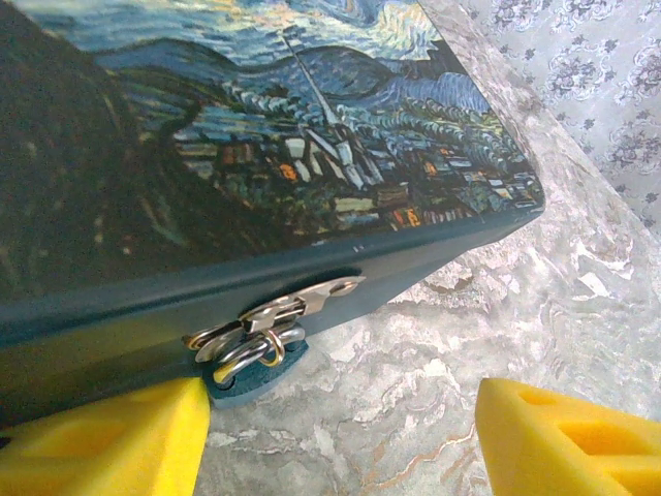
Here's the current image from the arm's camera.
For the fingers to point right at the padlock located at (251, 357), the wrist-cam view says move up.
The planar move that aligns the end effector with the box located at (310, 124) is 0.6 cm left and 6.1 cm up.
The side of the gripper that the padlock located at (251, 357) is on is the left.
